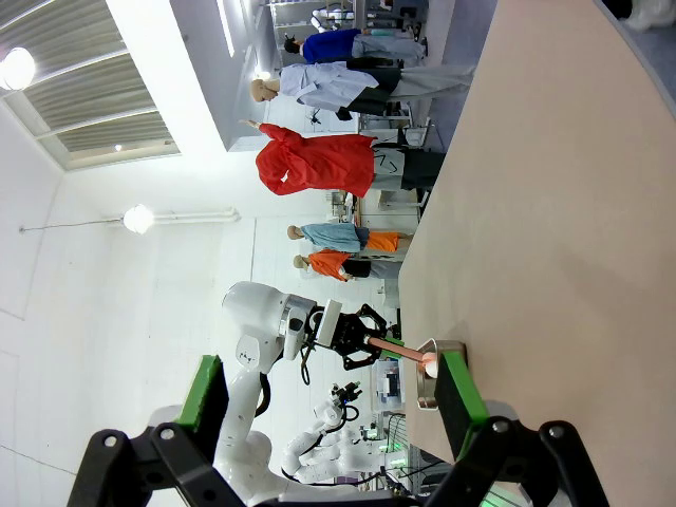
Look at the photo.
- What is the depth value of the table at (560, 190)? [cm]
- 33.5 centimeters.
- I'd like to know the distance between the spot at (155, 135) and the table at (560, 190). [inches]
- 199.4 inches.
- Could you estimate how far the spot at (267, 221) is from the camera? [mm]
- 5548 millimeters.
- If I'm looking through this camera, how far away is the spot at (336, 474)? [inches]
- 74.7 inches.
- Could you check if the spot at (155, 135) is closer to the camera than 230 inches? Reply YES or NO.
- YES.
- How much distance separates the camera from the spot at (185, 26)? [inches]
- 112.0 inches.
